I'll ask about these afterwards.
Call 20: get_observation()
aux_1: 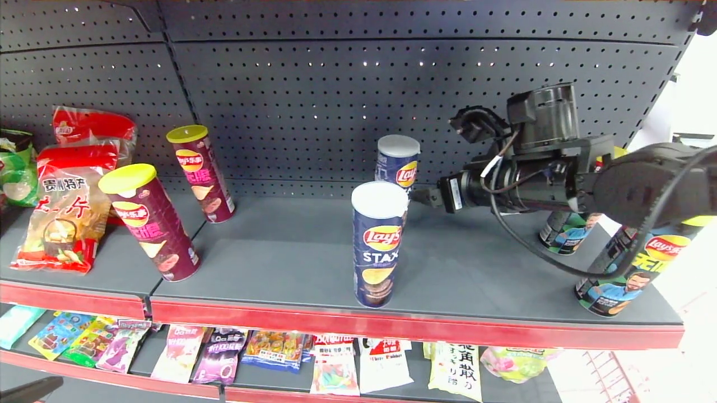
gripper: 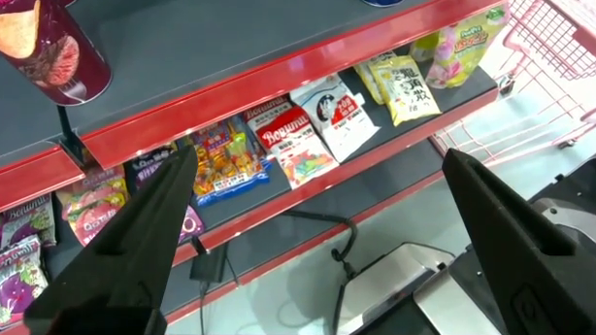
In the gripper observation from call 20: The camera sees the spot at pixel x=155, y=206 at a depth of 4 in.
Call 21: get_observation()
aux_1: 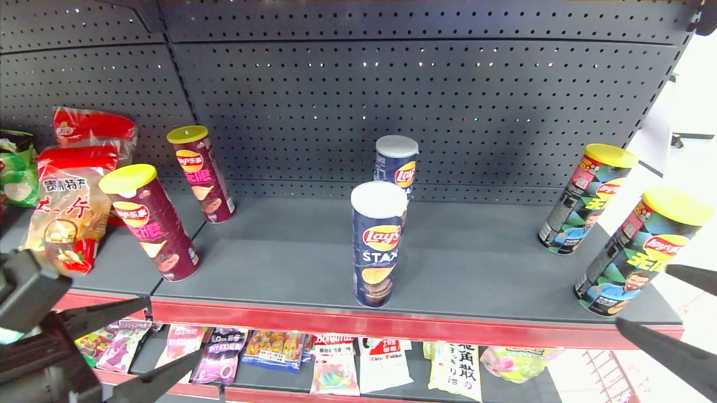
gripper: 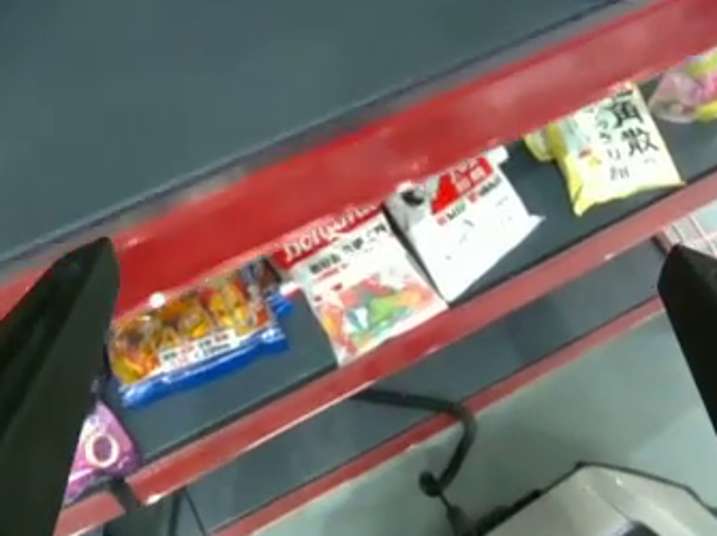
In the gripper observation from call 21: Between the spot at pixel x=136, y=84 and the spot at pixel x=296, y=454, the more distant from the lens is the spot at pixel x=296, y=454.
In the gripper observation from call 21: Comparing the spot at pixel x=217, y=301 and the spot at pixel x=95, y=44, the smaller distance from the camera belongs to the spot at pixel x=95, y=44.
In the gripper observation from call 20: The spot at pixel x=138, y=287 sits 3 in from the camera.
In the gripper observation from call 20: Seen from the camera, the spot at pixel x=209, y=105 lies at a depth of 13 in.
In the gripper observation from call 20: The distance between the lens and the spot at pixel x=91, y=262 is 3 in.
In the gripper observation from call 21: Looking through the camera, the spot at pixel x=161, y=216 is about 11 in away.
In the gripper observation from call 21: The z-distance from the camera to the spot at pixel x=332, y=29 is 13 in.
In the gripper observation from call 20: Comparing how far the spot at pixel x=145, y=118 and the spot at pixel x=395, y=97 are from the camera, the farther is the spot at pixel x=395, y=97.
